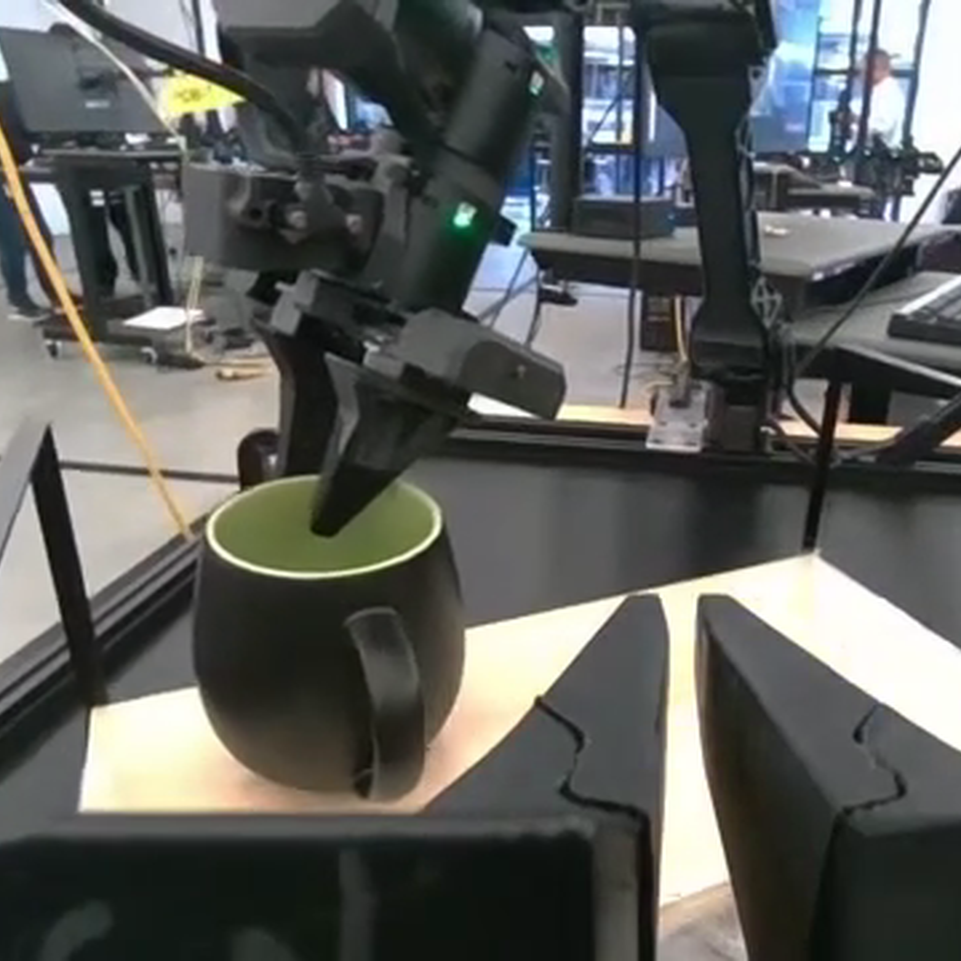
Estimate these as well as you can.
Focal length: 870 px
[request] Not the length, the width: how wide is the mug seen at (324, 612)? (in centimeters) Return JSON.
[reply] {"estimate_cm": 9.7}
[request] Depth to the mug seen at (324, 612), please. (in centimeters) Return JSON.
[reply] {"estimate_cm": 28.4}
